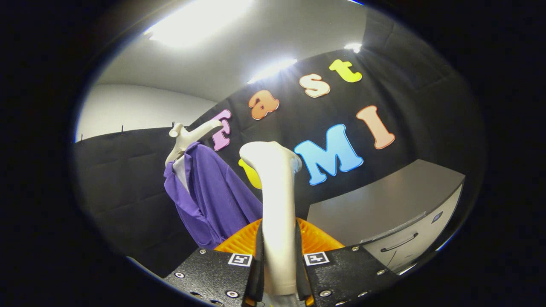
Operator: Where along the depth axis is the upright garment steamer near column 277, row 204, counting from the camera (cm)?
Robot: 12.1
Operator: Where along the depth axis is pixel column 385, row 181, counting from the camera (cm)?
Robot: 41.8
Operator: Where along the depth axis is the purple shirt near column 213, row 200, counting from the camera (cm)?
Robot: 35.8
Operator: Where along the depth axis is pixel column 339, row 218, counting from the camera (cm)?
Robot: 37.6
Operator: Where along the depth axis is pixel column 289, row 210, counting from the camera (cm)?
Robot: 12.0
Operator: Where along the depth axis is pixel column 310, row 147, counting from the camera (cm)?
Robot: 82.6
